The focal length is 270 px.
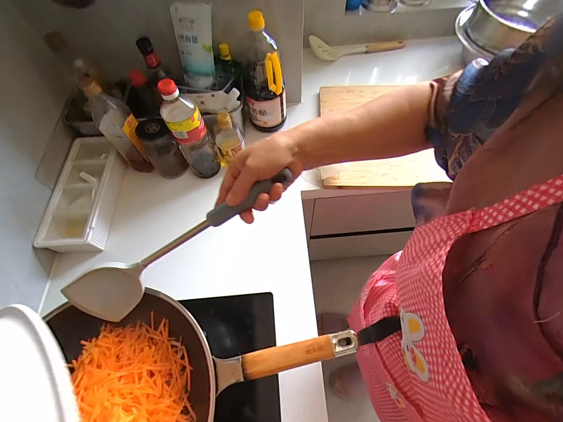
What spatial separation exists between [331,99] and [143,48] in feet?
1.718

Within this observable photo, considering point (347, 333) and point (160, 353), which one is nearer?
point (347, 333)

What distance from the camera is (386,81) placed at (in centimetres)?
106.2

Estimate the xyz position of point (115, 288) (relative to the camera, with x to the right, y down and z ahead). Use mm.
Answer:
(-245, 114, 397)

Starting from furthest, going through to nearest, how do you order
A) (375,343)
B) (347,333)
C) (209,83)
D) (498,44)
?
(498,44)
(209,83)
(375,343)
(347,333)

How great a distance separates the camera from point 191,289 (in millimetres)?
637

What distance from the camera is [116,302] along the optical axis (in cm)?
40.5

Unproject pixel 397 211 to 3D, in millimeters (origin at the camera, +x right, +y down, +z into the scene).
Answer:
(391, 1, 906)

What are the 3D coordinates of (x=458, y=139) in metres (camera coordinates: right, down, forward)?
(0.185, -0.075, 0.282)

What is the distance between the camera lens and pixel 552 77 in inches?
7.16

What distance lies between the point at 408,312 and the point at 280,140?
0.802ft

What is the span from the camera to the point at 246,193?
0.338 m

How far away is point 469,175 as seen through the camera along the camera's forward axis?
25.7 cm

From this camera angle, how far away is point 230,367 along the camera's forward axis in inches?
15.37

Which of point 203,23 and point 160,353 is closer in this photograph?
point 160,353

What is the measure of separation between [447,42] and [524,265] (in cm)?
106.7

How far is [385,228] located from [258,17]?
2.647 ft

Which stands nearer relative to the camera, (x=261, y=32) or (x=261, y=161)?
(x=261, y=161)

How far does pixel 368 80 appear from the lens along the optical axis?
1045mm

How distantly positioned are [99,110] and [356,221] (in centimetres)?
81.0

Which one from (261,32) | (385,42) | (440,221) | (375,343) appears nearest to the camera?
(440,221)

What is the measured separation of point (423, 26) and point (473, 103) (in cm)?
87.8

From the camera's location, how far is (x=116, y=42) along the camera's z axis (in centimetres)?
68.4
